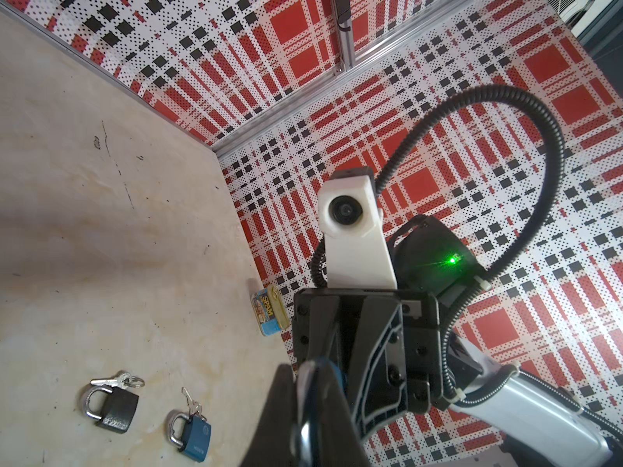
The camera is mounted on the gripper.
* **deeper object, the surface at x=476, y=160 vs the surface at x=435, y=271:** the surface at x=476, y=160
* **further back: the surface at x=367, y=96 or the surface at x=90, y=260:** the surface at x=367, y=96
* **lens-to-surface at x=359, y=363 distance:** 12.8 cm
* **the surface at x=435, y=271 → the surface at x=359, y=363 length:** 13.6 cm
